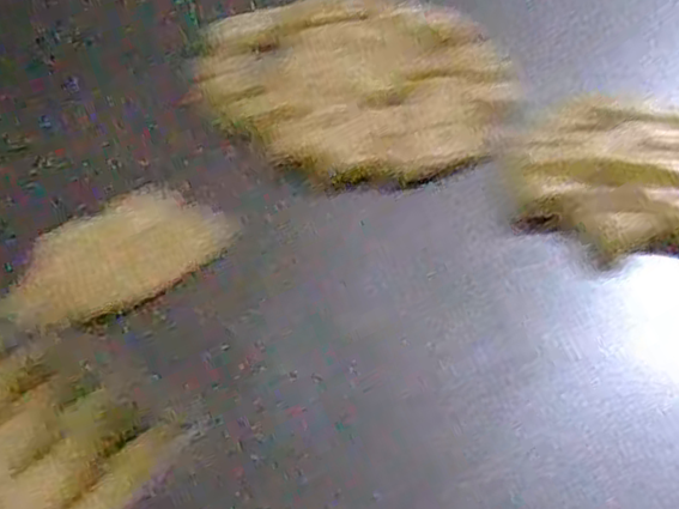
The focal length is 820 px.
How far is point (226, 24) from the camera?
0.90 m

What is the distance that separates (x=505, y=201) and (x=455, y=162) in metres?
0.06

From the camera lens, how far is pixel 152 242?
0.68 meters

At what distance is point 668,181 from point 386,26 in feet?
1.16

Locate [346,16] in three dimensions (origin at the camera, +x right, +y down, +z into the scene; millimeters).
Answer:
(8, -268, 922)

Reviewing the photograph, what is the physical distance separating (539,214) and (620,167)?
9.9 cm

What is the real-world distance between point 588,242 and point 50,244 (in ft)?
1.52

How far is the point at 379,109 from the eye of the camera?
84.2cm

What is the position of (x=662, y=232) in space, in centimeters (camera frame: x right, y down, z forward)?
(28.8, -1.9, 72.7)

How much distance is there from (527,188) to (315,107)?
9.26 inches

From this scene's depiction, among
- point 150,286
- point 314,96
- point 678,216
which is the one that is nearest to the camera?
point 150,286

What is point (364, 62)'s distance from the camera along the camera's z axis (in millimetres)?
883

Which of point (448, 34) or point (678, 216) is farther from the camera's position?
point (448, 34)

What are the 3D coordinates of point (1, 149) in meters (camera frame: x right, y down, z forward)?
(-0.295, -0.092, 0.712)

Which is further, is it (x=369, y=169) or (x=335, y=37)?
(x=335, y=37)

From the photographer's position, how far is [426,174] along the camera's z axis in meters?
0.78

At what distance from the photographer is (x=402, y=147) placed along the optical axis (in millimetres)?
800

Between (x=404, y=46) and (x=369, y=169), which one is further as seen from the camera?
(x=404, y=46)

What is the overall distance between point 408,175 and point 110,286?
0.30 m

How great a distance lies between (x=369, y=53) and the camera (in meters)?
0.89

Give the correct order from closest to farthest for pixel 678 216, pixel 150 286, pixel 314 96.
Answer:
pixel 150 286, pixel 678 216, pixel 314 96

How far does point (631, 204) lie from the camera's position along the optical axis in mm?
735

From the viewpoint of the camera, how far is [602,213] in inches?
28.91
